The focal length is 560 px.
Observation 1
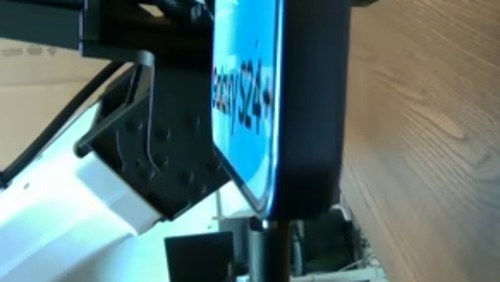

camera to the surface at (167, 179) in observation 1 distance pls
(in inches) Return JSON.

{"answer_in": 10.4}

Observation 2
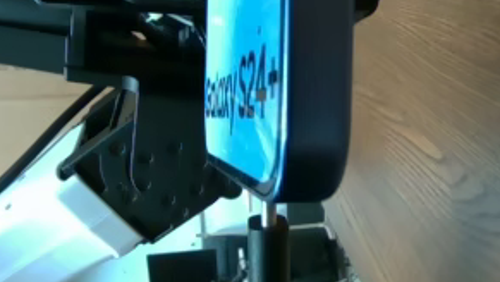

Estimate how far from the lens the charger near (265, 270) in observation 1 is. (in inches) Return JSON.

{"answer_in": 3.7}

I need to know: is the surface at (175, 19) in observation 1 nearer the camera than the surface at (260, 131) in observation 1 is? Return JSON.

{"answer": false}

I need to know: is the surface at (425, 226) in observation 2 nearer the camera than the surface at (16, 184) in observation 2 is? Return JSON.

{"answer": false}

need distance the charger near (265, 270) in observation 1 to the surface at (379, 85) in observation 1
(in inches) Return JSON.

{"answer_in": 22.8}

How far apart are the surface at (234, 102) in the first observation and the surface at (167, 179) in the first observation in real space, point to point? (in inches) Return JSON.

{"answer_in": 7.1}

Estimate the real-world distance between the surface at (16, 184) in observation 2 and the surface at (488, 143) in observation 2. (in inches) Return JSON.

{"answer_in": 11.6}

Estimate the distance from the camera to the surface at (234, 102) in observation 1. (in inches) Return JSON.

{"answer_in": 3.5}

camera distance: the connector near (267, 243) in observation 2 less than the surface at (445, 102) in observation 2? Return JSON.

{"answer": true}

